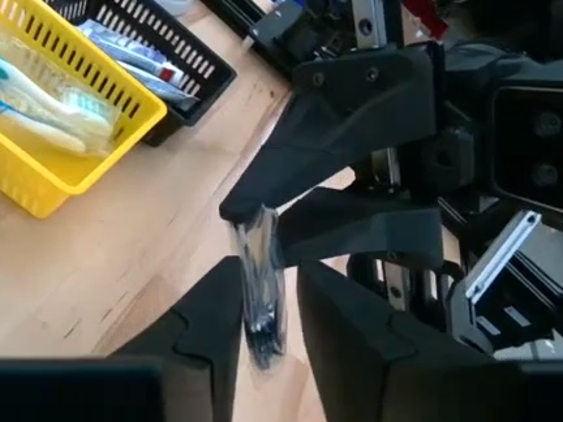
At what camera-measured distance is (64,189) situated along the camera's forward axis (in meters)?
0.204

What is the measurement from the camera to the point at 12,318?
0.203 meters

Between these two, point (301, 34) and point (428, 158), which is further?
point (301, 34)

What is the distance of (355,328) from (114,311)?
0.211 m

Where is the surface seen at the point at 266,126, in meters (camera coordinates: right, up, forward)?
(-0.018, 0.093, 0.468)

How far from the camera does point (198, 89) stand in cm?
38.0

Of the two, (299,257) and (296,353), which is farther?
(296,353)

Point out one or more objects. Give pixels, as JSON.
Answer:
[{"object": "dark razor", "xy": [259, 293]}]

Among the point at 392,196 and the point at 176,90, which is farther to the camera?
the point at 176,90

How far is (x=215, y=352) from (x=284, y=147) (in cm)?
8.2

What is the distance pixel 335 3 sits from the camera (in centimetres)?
16.9

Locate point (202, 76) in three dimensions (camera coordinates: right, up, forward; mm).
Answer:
(-72, 123, 377)

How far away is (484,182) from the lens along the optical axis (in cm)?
16.8

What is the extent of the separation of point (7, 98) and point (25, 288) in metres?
0.108

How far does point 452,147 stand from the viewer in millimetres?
161

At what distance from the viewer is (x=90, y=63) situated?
0.899ft

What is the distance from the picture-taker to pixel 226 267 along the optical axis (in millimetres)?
97
